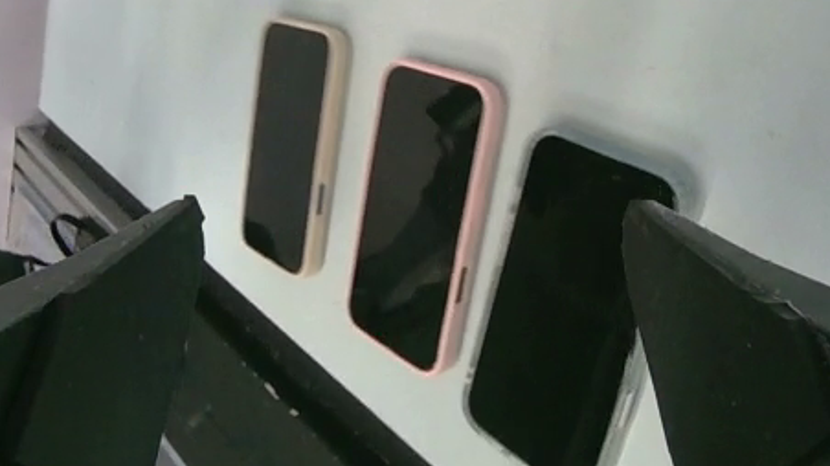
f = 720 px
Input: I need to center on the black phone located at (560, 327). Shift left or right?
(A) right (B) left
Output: (A)
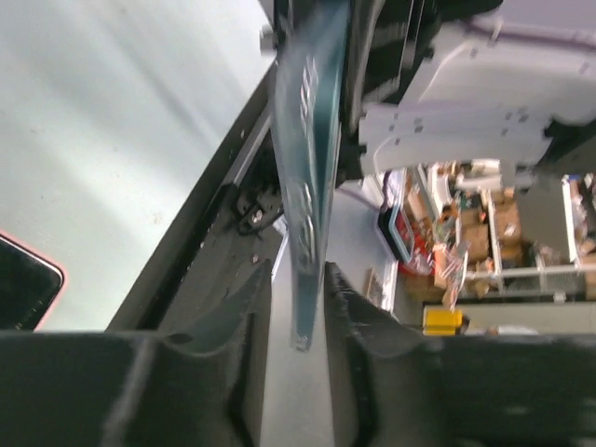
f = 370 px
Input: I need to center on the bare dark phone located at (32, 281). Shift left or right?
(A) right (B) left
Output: (B)
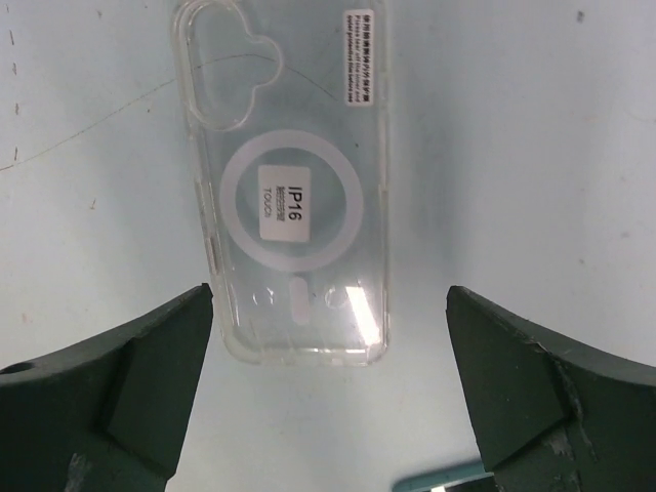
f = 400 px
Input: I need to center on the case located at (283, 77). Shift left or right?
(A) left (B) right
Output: (A)
